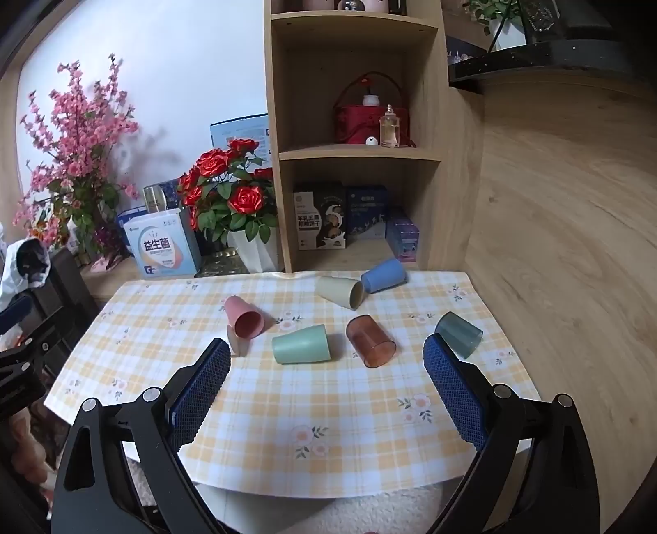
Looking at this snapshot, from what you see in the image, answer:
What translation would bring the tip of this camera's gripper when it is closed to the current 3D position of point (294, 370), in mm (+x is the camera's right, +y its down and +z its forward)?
(-60, 154, 343)

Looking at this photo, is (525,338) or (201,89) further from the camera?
(201,89)

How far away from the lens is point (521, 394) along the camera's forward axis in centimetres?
35.2

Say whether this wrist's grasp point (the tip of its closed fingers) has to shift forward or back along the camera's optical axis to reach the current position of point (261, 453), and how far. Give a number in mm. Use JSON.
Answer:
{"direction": "forward", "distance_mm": 193}

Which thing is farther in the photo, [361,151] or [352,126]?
[352,126]

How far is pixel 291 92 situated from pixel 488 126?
0.650m

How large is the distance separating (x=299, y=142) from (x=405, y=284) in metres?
0.608

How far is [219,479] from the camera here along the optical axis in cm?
27.4

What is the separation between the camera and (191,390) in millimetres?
73

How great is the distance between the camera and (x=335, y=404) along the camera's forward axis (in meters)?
0.405

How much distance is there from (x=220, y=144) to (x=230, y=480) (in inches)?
38.13

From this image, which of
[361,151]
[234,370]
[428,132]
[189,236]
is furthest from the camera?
[189,236]

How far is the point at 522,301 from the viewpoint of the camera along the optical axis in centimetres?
44.0

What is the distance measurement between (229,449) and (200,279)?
569mm

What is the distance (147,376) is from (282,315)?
365mm

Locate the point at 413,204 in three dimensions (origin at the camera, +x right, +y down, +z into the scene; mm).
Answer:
(307, -235, 812)

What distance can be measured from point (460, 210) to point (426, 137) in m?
0.234

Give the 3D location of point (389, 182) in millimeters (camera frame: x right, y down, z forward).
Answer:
(254, -354, 929)

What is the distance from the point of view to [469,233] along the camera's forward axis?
2.189 feet

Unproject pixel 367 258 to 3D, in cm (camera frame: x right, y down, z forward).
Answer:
(15.1, -5.1, 87.2)

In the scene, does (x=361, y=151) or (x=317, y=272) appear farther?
(x=317, y=272)

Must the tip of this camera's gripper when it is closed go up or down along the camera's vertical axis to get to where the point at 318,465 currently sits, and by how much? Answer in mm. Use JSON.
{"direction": "down", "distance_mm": 257}

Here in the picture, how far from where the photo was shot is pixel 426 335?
0.529 meters

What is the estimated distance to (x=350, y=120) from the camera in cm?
69.5

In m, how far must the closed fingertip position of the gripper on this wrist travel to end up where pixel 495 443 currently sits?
0.096

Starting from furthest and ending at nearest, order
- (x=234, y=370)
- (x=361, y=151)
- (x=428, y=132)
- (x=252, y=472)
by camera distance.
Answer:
(x=428, y=132) > (x=361, y=151) > (x=234, y=370) > (x=252, y=472)

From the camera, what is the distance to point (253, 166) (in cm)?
75.9
